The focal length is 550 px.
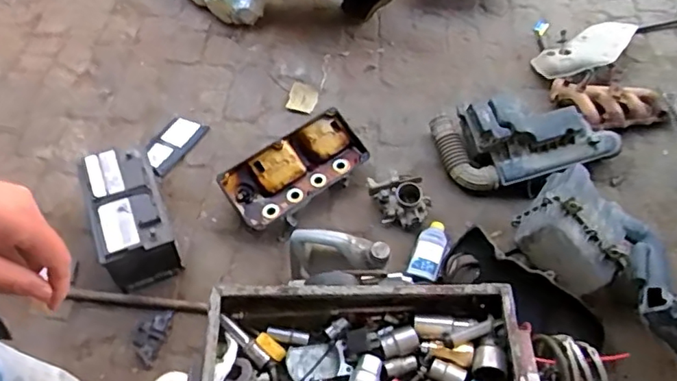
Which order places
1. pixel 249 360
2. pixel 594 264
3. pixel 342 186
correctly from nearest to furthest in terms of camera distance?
1. pixel 249 360
2. pixel 594 264
3. pixel 342 186

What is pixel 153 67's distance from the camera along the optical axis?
69.99 inches

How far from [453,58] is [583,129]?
518 mm

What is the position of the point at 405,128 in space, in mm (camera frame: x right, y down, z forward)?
(204, -188, 1660)

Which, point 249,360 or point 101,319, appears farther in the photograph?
point 101,319

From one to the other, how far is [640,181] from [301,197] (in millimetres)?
975

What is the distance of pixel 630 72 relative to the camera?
1.778 metres

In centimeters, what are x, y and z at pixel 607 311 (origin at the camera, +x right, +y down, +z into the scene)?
(64.1, 28.8, 130.7)

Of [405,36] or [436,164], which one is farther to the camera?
[405,36]

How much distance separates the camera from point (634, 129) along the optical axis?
1650mm

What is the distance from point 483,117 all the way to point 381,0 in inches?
23.33

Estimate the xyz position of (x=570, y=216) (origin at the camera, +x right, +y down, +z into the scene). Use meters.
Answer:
(0.534, 0.061, 1.262)

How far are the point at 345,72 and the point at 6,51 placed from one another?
3.575 ft

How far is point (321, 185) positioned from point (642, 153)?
95.5cm

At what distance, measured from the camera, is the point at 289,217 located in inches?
58.37

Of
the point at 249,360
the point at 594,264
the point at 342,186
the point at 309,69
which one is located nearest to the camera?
the point at 249,360

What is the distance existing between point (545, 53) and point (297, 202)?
0.948 m

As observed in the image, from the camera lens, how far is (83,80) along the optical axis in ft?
5.758

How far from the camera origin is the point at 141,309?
4.427ft

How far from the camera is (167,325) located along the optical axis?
1.331m

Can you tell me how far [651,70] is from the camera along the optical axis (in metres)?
1.794

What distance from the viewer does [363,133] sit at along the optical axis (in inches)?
66.60

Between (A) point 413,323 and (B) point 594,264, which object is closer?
(A) point 413,323
